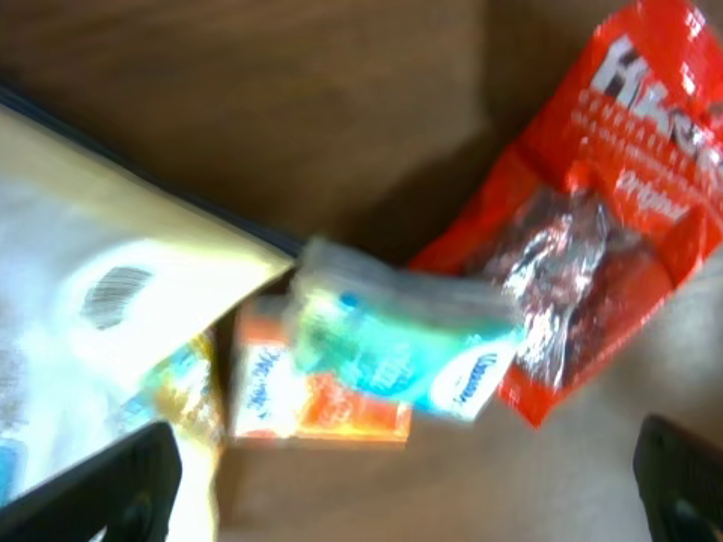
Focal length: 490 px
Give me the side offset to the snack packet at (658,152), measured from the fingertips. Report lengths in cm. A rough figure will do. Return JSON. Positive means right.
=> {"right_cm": 9}
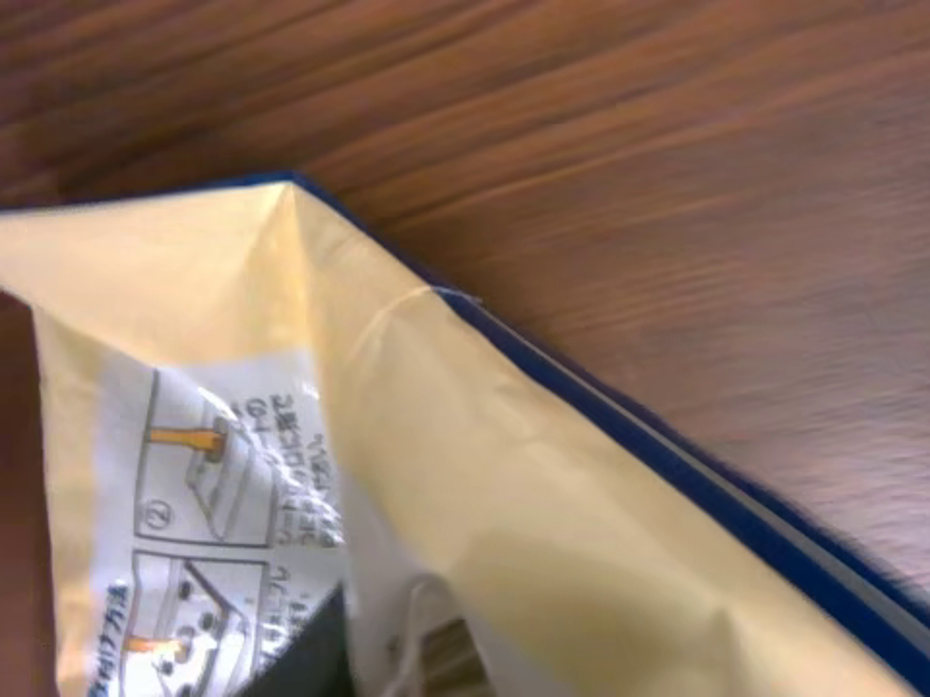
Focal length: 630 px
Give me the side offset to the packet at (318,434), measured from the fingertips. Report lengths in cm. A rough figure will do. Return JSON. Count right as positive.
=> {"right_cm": -3}
